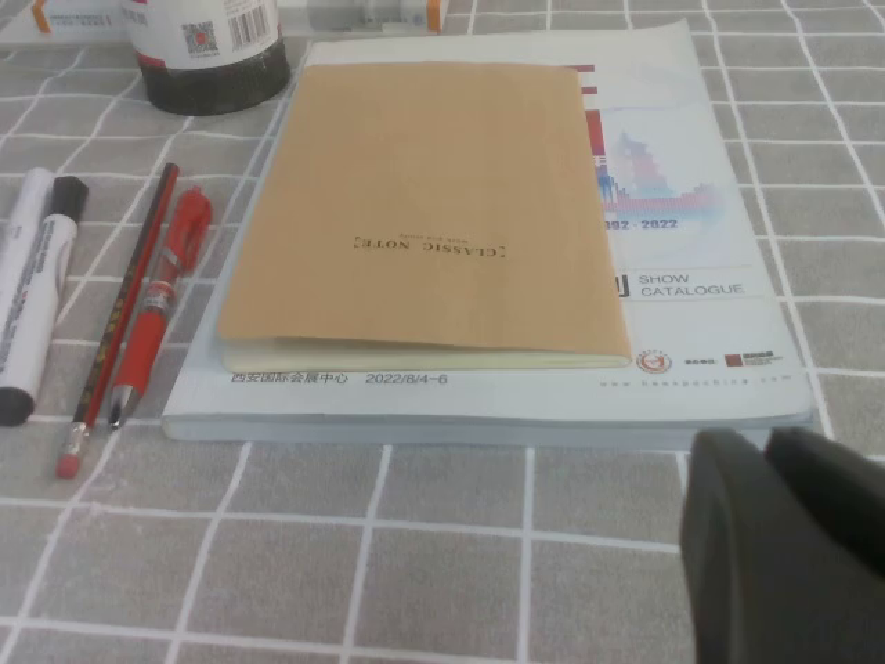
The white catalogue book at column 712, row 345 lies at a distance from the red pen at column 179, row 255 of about 0.219 m.
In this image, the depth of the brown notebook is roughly 0.338 m.
